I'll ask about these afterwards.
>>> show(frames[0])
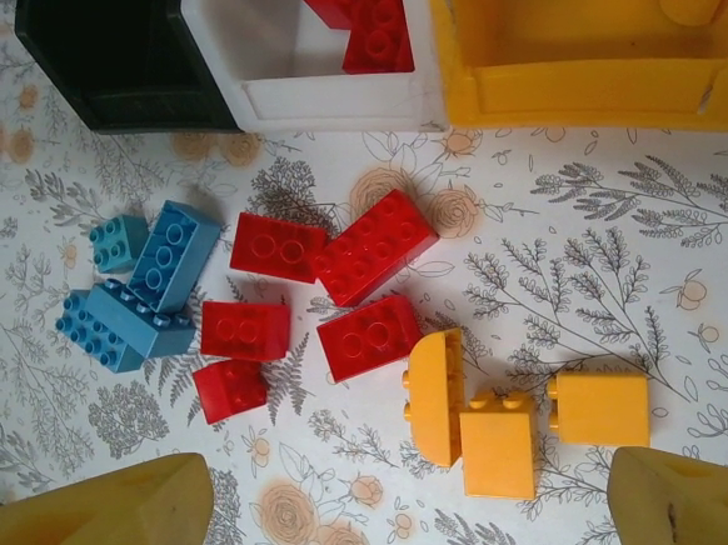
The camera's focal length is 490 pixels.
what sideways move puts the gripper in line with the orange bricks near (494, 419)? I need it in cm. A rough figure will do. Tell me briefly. That's 4 centimeters right.
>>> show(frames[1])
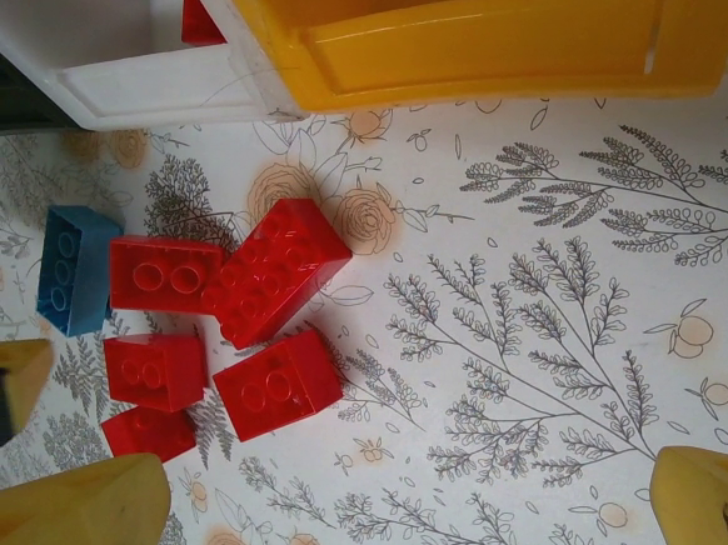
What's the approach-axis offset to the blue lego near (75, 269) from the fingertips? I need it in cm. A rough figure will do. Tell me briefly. About 17 centimeters along the axis.
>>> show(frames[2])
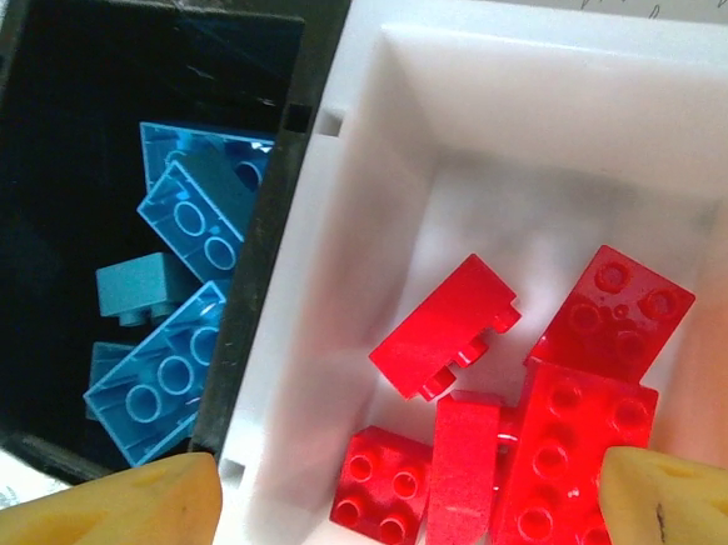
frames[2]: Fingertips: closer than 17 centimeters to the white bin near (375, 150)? Yes
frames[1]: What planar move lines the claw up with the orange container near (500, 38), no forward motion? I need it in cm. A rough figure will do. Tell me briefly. Jog 2 centimeters right and 8 centimeters up.
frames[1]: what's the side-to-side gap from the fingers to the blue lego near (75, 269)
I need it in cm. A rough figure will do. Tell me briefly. I'd say 17 centimeters left.
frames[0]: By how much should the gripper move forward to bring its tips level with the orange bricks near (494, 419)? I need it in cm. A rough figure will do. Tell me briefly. It's 10 centimeters.
